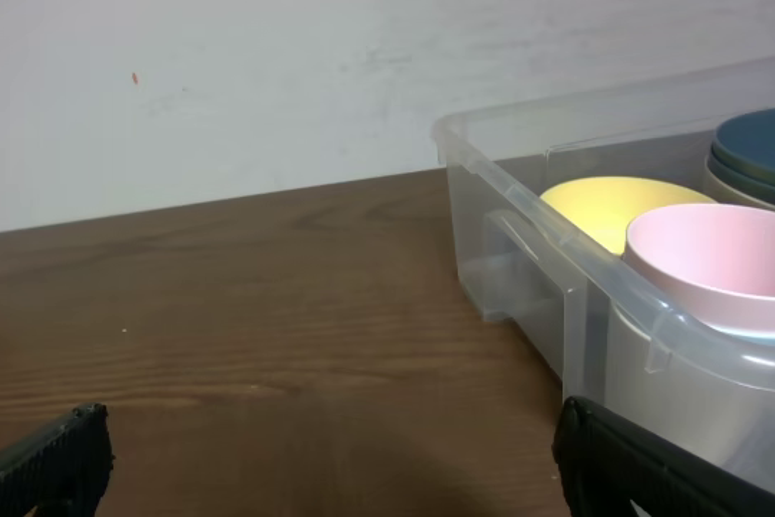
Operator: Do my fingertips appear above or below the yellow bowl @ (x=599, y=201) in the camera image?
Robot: Below
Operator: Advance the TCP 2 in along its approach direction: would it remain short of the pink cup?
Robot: Yes
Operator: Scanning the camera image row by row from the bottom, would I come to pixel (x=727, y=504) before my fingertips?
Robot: Yes
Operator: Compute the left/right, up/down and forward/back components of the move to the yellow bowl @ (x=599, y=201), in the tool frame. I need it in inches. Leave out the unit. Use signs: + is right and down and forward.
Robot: [8.3, 1.7, 10.5]
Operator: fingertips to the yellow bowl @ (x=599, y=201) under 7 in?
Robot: No
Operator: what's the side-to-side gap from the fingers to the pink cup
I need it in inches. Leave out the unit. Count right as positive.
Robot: 6.6
